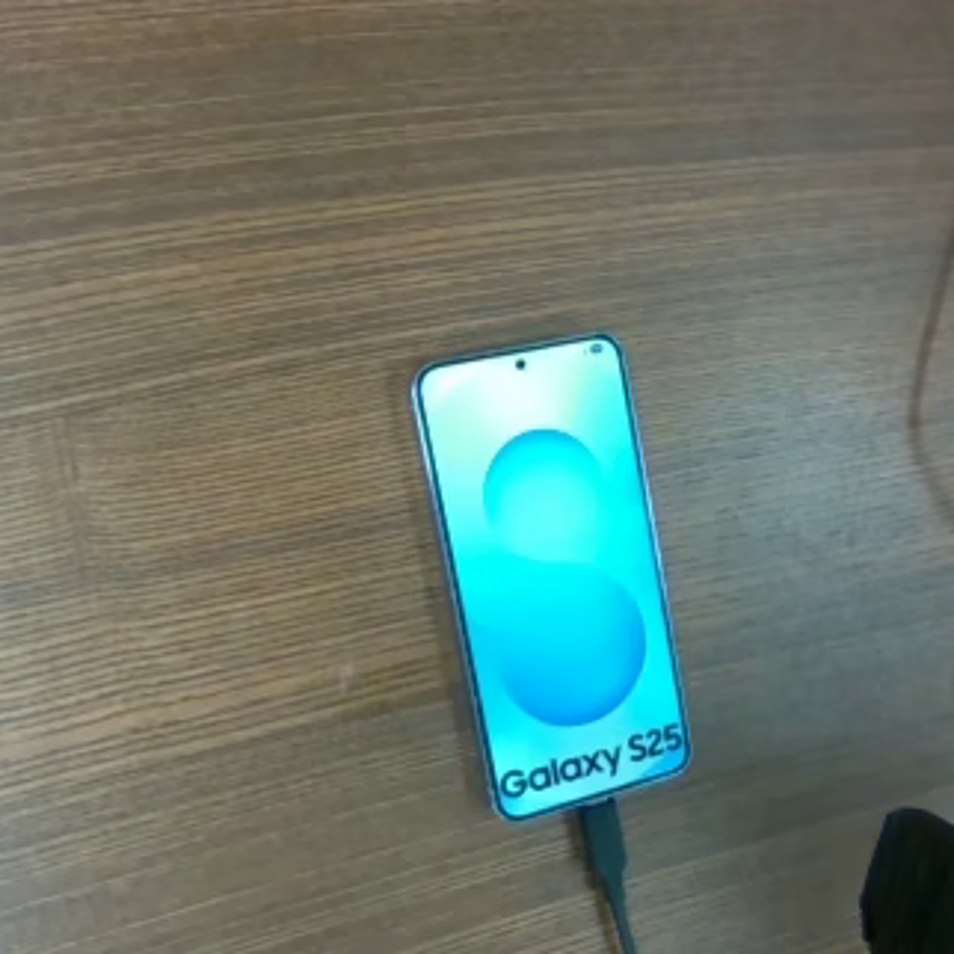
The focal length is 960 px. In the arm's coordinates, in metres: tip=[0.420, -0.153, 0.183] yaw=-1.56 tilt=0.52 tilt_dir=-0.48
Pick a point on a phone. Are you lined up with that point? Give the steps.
Phone: at (528, 416)
Spot straight below the gripper: (233, 630)
Offset right in the image ≈ 0.090 m
Offset up in the image ≈ 0.066 m
Image right, in the arm's axes = (cos(yaw), sin(yaw)) = (cos(-1.56), sin(-1.56)) = (0.011, -1.000)
Image up, in the arm's axes = (-sin(yaw), cos(yaw)) = (1.000, 0.011)
Move = offset right · image right + offset up · image up = 0.090 · (0.011, -1.000) + 0.066 · (1.000, 0.011) = (0.067, -0.089) m
Goal = tip + move = (0.420, -0.153) + (0.067, -0.089) = (0.487, -0.242) m
Length of the move = √(0.067² + (-0.089)²) = 0.111 m
Lined up (within 0.02 m)? 0.111 ≥ 0.02, so no
